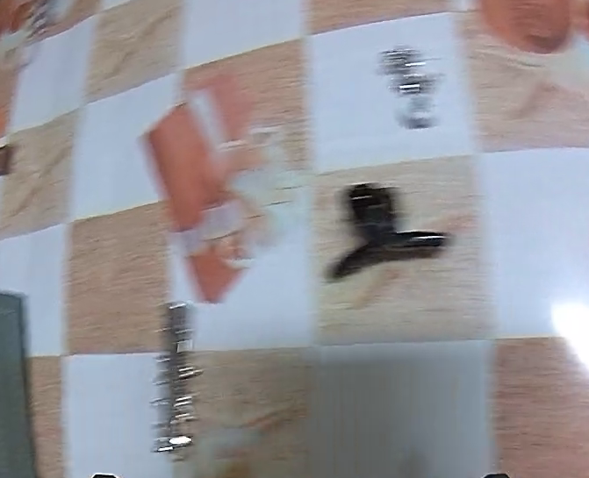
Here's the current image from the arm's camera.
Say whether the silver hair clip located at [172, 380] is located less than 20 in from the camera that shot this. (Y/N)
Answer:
Y.
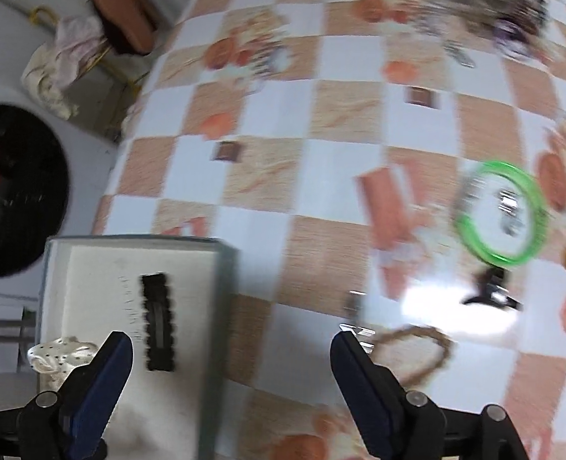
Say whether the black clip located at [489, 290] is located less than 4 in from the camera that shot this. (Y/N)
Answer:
N.
